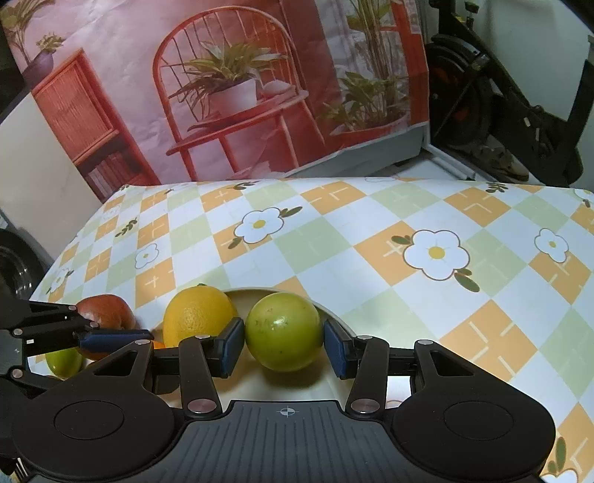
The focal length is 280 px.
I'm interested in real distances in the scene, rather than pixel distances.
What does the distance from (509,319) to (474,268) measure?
0.052 m

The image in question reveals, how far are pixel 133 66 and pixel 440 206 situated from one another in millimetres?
783

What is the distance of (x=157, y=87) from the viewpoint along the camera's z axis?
594 mm

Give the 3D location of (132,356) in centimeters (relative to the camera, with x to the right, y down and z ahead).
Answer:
(-5.0, 3.2, 7.8)

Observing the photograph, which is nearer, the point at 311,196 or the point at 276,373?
the point at 276,373

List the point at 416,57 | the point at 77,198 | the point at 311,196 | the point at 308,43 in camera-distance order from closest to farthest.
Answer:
the point at 311,196
the point at 308,43
the point at 416,57
the point at 77,198

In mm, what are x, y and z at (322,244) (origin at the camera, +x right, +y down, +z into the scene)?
(35, -14, 249)

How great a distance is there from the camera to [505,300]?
0.153 meters

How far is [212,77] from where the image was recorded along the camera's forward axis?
24.82 inches

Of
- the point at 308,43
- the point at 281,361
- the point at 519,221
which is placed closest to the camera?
the point at 281,361

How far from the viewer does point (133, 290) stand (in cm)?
28.8

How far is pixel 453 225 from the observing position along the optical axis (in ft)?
0.705

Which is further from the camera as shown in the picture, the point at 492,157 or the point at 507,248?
the point at 492,157

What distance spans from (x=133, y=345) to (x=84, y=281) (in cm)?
36.0

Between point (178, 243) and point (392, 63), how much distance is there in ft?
3.014

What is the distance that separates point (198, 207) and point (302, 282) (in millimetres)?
212

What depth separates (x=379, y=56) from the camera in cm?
70.2

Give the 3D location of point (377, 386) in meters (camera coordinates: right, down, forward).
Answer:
(0.024, 0.033, 0.065)

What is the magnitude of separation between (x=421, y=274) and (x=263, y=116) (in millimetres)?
736

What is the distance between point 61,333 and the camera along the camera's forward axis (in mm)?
142

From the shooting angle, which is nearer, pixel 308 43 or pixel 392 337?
pixel 392 337

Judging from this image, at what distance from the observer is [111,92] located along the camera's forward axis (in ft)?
1.793

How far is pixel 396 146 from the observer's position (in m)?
0.979
